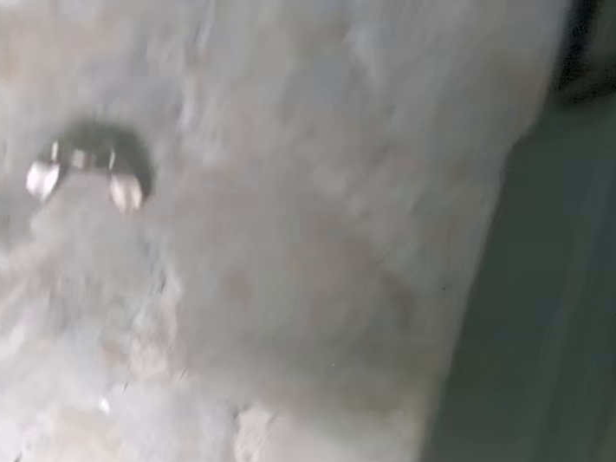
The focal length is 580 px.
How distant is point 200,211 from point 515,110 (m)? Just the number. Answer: 0.07
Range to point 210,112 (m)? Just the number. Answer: 0.14
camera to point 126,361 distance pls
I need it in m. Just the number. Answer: 0.13
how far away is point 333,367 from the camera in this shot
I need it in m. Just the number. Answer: 0.15
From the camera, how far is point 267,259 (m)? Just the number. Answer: 0.14
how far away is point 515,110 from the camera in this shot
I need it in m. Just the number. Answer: 0.16
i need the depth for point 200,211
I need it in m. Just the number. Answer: 0.14
